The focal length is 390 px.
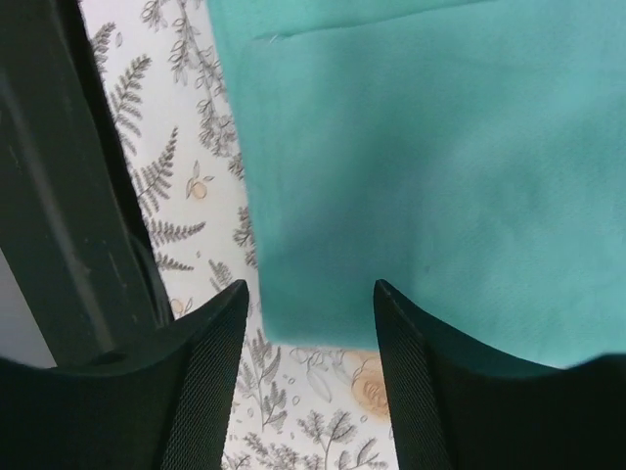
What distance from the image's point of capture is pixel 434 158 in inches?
4.91

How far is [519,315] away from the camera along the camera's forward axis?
5.24 inches

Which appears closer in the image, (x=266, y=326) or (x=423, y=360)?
(x=423, y=360)

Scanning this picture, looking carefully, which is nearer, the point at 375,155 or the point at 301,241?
the point at 375,155

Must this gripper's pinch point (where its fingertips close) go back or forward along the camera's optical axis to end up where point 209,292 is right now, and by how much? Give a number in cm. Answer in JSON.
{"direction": "forward", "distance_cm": 4.5}

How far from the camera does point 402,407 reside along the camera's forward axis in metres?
0.10

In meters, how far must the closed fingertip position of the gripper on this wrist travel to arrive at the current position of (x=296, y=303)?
0.02

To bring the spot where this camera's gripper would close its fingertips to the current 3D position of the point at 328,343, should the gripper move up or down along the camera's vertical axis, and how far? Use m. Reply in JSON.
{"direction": "down", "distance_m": 0.028}

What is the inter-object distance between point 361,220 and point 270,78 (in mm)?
60

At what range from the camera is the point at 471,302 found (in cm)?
13.8

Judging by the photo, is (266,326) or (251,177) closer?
(251,177)

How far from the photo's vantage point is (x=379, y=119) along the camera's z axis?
0.418 ft

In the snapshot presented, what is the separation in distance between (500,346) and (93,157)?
200 millimetres

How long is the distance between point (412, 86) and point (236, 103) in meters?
0.07

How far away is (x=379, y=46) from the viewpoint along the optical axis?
0.390ft

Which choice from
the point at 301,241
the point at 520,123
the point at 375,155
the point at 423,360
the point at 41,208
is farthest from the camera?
the point at 41,208

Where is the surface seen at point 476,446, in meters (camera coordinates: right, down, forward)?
(0.026, 0.033, 0.061)

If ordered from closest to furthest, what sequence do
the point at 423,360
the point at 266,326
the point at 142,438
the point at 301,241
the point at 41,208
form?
1. the point at 142,438
2. the point at 423,360
3. the point at 301,241
4. the point at 266,326
5. the point at 41,208

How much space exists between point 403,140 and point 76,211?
0.18 m

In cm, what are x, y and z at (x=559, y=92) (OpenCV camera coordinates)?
(6.8, -4.0, 10.5)

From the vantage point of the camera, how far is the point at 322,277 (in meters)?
0.16

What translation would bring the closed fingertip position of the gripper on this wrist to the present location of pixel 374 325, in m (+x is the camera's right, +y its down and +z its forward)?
(0.027, 0.017, 0.010)

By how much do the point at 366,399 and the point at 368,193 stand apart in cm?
10.4

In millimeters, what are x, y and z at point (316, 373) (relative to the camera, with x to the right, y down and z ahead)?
(2, 66, 189)

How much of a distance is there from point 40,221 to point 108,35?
4.98 inches

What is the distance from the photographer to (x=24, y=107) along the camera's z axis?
19.2 centimetres

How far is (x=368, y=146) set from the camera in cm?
13.2
